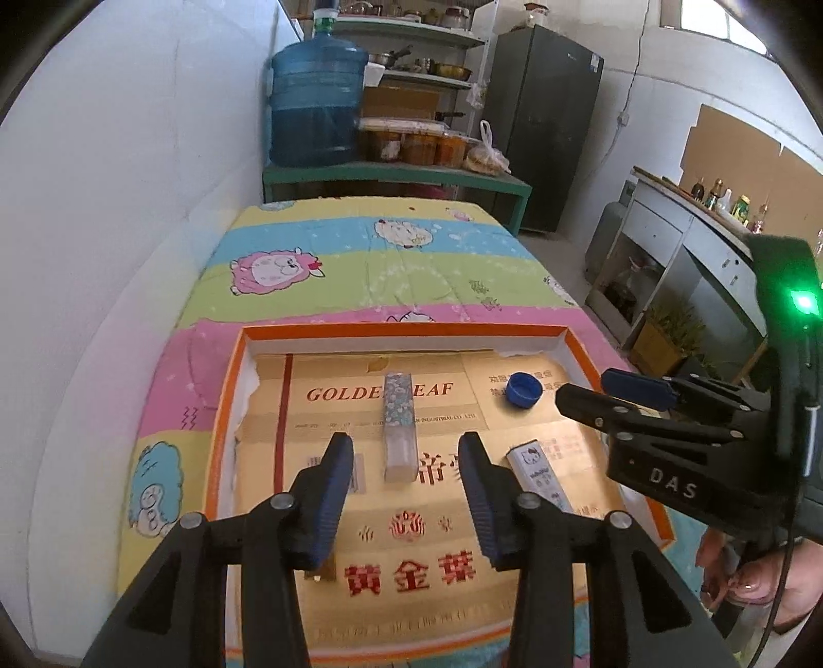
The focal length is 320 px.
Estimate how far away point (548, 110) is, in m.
1.303
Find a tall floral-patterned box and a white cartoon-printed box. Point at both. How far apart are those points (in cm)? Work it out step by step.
Tall floral-patterned box: at (399, 425), depth ≈ 19.6 cm
White cartoon-printed box: at (539, 475), depth ≈ 19.1 cm
Gap across the image ≈ 10.1 cm
Depth gap = 19.6 - 19.1 = 0.5 cm
Distance = √(gap across the image² + depth gap²) = √(10.1² + 0.5²) = 10.1 cm
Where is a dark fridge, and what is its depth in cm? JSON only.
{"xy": [539, 118], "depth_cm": 135.0}
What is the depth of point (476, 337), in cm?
27.6
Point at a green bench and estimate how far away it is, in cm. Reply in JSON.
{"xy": [395, 177], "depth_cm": 77.3}
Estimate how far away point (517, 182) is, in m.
0.864
